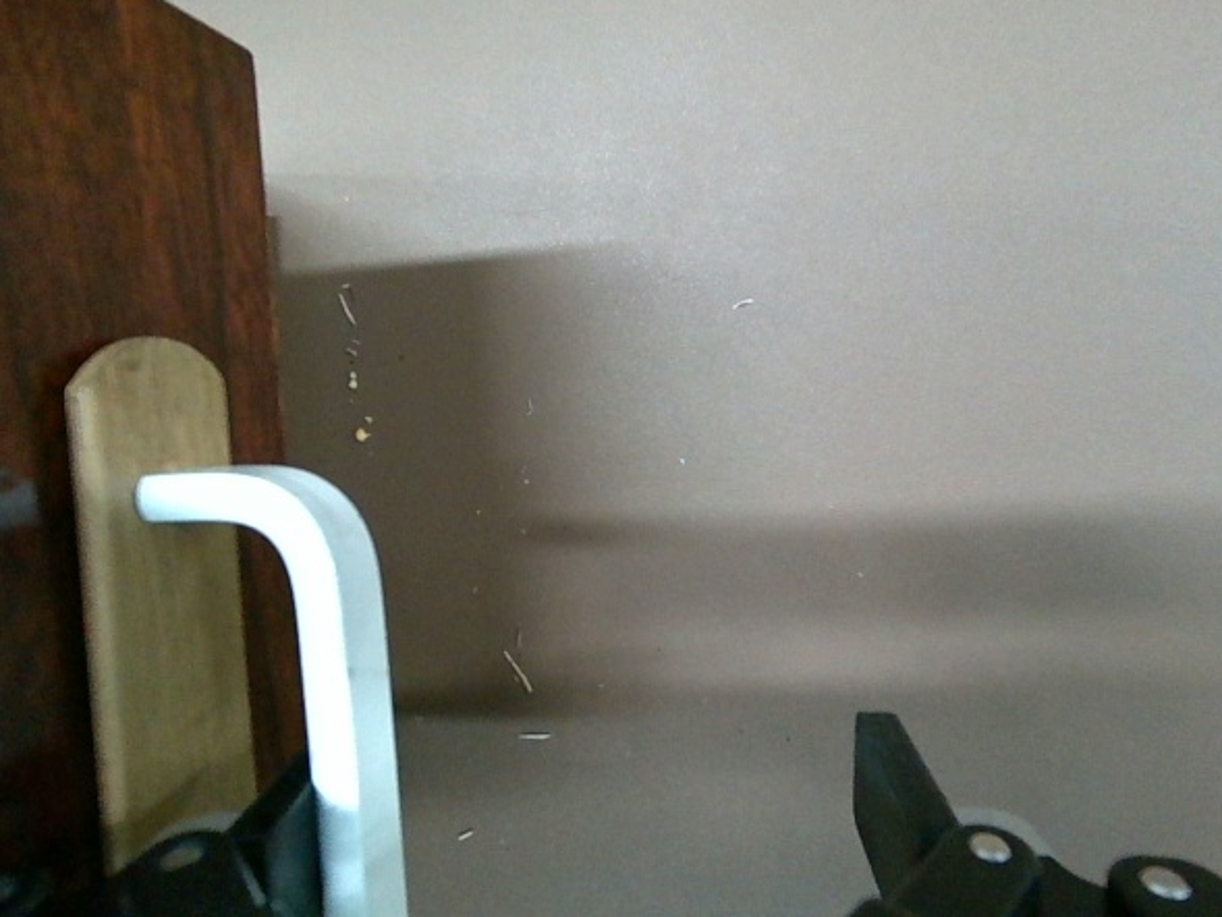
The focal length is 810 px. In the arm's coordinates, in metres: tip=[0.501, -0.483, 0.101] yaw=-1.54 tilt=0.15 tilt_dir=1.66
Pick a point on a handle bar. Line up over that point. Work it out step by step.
Handle bar: pixel (335, 691)
Where the gripper would land: (687, 579)
Offset right in the image ≈ -0.031 m
Offset up in the image ≈ 0.029 m, after correcting for the viewing angle (in raw pixels, the point is below the landing spot)
Image right, in the arm's axes = (cos(yaw), sin(yaw)) = (cos(-1.54), sin(-1.54)) = (0.031, -1.000)
Image up, in the arm's axes = (-sin(yaw), cos(yaw)) = (1.000, 0.031)
Move = offset right × image right + offset up × image up = -0.031 × (0.031, -1.000) + 0.029 × (1.000, 0.031) = (0.028, 0.032) m
New position = tip + move = (0.501, -0.483) + (0.028, 0.032) = (0.529, -0.451) m
Length of the move = √(0.028² + 0.032²) = 0.043 m
Lined up before the move (within 0.02 m)? 0.043 ≥ 0.02, so no
